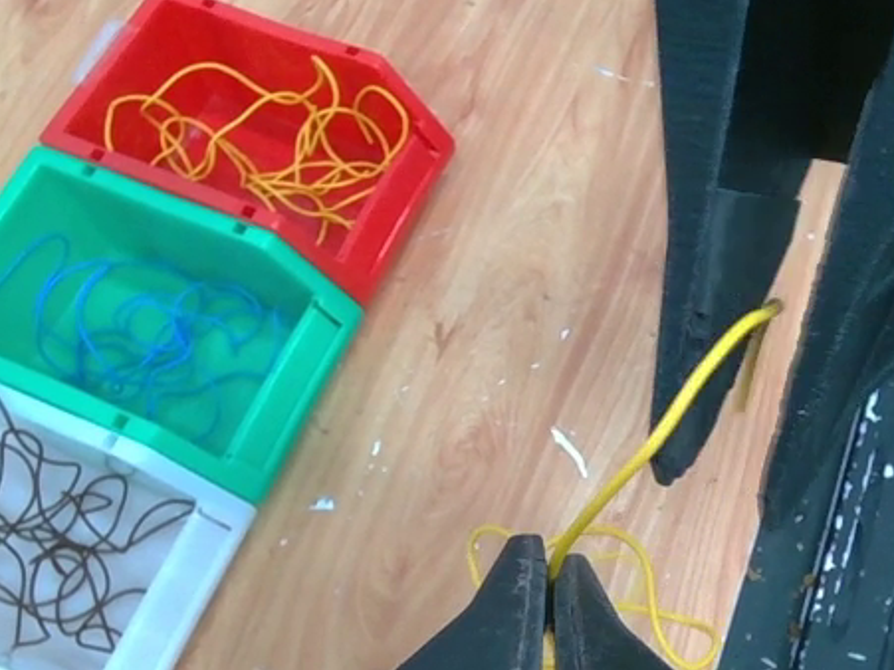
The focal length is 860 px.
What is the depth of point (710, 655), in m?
0.44
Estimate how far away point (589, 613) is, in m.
0.11
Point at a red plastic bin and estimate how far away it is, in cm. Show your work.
Position in the image: (185, 30)
Edges: (109, 48), (420, 205)
Apparent span = sqrt((420 - 109)^2 + (205 - 48)^2) = 348 px
Real span: about 18.5 cm
Depth = focal length * real span / apparent span = 860 * 18.5 / 348 = 45.7 cm
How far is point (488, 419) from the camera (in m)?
0.48
